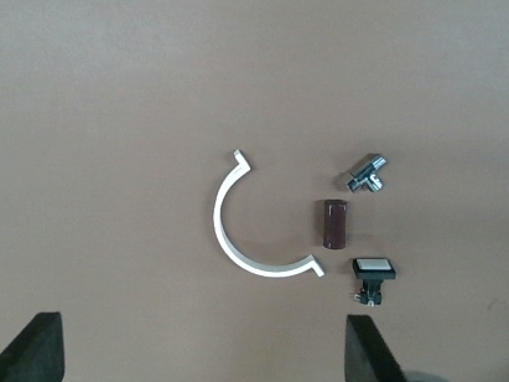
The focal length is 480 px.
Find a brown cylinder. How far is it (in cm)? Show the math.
Position in the image: (333, 207)
Edge pixels: (333, 248), (335, 200)
Size in the image = √((335 − 333)² + (248 − 200)²) = 48 px
Actual size ≈ 6.3 cm
Distance from the camera = focal length × actual size / size in the image = 480 × 6.3 / 48 = 63.0 cm
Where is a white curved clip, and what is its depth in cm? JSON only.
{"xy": [308, 263], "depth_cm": 63.3}
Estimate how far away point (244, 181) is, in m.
0.64
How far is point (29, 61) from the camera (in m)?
0.62
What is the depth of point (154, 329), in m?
0.68
